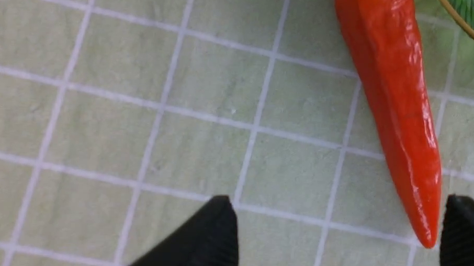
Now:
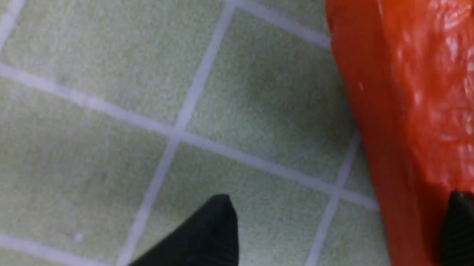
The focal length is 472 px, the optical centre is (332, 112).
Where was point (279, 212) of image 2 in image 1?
[330, 89]
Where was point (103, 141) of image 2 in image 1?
[238, 62]
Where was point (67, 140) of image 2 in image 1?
[221, 63]
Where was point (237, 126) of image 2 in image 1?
[301, 47]
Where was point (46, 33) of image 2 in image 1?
[205, 13]
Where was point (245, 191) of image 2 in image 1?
[310, 79]
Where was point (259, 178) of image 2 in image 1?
[317, 72]
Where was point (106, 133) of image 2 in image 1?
[239, 58]
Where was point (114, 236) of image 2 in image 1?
[250, 108]
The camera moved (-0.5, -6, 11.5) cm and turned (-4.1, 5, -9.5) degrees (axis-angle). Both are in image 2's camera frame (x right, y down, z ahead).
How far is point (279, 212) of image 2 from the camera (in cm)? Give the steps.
In image 1: (330, 89)
Lens distortion: small
With the camera's turn undone = (330, 89) rotated by (4.1, -5, 9.5) degrees = (295, 52)
Shift in y = 52 - 212 = -160 px
Pixels from centre = 52 - 112 = -60 px
Depth = (focal length * move down - pixels from centre * move ahead) / shift = (472 * (-6) - (-60) * 11.5) / (-160) = (-2832 - (-690)) / (-160) = -2142 / (-160) = 13.4 cm
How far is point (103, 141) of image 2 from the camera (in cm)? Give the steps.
In image 1: (238, 62)
Lens distortion: small
With the camera's turn undone = (238, 62) rotated by (4.1, -5, 9.5) degrees = (206, 7)
Shift in y = 7 - 141 = -134 px
Pixels from centre = 7 - 112 = -105 px
Depth = (focal length * move down - pixels from centre * move ahead) / shift = (472 * (-6) - (-105) * 11.5) / (-134) = (-2832 - (-1207.5)) / (-134) = -1624.5 / (-134) = 12.1 cm
